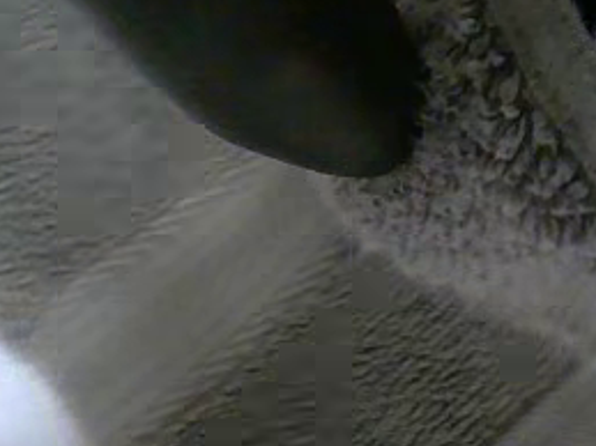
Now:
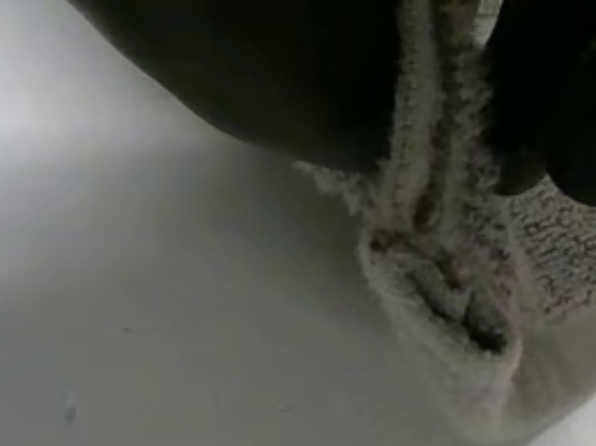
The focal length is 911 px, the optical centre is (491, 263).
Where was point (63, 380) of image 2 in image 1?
[19, 309]
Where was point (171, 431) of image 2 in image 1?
[99, 341]
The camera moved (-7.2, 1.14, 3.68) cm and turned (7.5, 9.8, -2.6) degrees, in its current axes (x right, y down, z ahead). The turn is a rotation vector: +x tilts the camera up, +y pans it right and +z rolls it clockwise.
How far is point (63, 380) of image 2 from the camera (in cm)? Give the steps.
Match in image 1: (19, 309)
Lens distortion: small
Corrected for the turn = (19, 309) rotated by (-7.5, -9.8, 2.6) degrees = (-214, 414)
Parallax in x = -214 − 63 = -277 px
Pixels from centre = -214 − 491 = -705 px
Depth = (focal length × move right − pixels from centre × move ahead) ÷ parallax = (911 × (-7.2) − (-705) × 3.68) ÷ (-277) = (-6559.2 − (-2594.4)) ÷ (-277) = -3964.8 ÷ (-277) = 14.3 cm
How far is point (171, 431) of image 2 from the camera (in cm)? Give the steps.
Match in image 1: (99, 341)
Lens distortion: small
Corrected for the turn = (99, 341) rotated by (-7.5, -9.8, 2.6) degrees = (-120, 453)
Parallax in x = -120 − 171 = -291 px
Pixels from centre = -120 − 491 = -611 px
Depth = (focal length × move right − pixels from centre × move ahead) ÷ parallax = (911 × (-7.2) − (-611) × 3.68) ÷ (-291) = (-6559.2 − (-2248.48)) ÷ (-291) = -4310.72 ÷ (-291) = 14.8 cm
